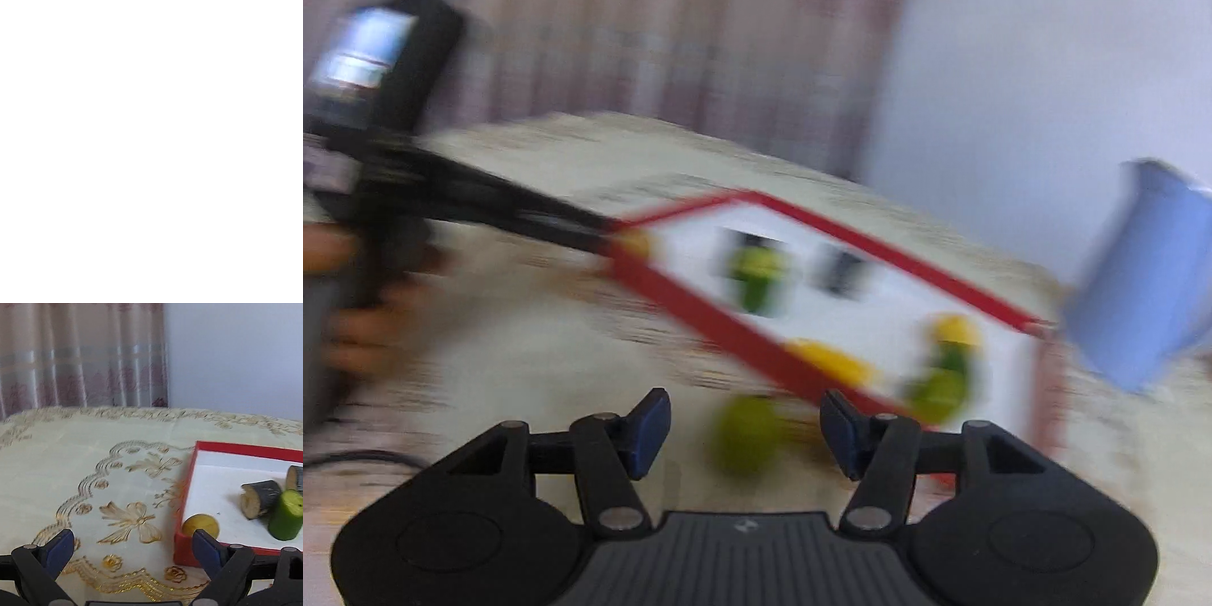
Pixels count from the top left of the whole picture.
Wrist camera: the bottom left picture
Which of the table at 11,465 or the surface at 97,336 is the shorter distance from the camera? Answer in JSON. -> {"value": "table at 11,465"}
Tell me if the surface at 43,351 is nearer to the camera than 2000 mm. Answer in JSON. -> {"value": true}
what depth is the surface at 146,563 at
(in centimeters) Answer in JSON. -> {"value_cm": 18.8}
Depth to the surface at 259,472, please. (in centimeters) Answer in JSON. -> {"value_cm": 31.7}
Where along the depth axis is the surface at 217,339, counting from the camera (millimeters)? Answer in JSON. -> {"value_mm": 1113}
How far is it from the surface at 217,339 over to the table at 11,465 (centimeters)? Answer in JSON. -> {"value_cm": 111.9}
